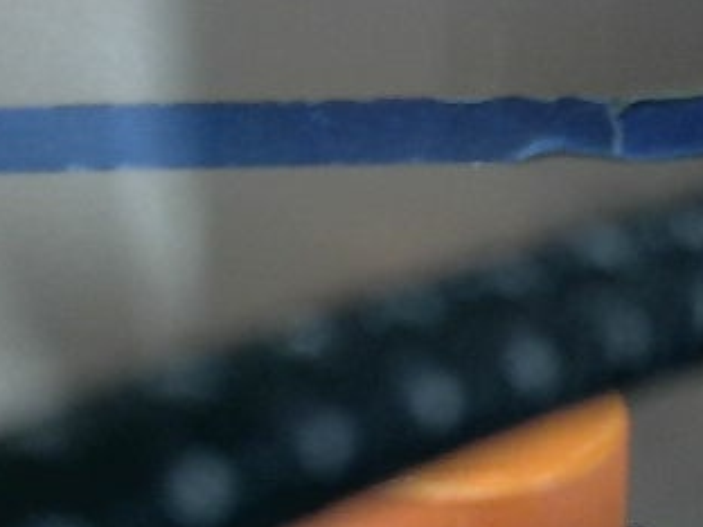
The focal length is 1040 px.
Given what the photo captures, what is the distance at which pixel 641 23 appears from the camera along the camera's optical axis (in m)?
0.16

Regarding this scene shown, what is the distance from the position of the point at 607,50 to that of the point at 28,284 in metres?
0.10

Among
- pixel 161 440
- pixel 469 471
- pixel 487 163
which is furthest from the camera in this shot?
pixel 487 163

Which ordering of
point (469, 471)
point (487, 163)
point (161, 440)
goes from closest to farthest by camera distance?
1. point (469, 471)
2. point (161, 440)
3. point (487, 163)

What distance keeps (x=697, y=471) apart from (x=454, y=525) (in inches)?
3.35

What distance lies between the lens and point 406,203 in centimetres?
17.4

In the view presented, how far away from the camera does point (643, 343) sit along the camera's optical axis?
0.17m

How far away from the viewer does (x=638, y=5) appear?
0.530 feet

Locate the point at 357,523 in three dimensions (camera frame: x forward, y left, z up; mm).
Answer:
(123, -1, -30)

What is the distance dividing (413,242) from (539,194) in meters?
0.02

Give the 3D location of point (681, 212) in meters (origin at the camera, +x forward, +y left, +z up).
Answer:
(0.172, -0.054, 0.008)

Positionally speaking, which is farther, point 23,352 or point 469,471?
point 23,352

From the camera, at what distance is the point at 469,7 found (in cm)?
16.3

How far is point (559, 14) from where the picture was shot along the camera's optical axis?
0.533 ft

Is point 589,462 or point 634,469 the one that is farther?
point 634,469

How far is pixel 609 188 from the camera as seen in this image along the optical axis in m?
0.17

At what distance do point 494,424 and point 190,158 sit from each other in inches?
2.65

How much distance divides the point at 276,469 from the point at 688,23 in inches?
3.66

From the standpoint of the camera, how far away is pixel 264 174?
0.569 feet

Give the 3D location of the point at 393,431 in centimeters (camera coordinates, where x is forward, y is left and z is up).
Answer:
(14.3, -0.6, -2.3)

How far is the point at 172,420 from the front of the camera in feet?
0.49
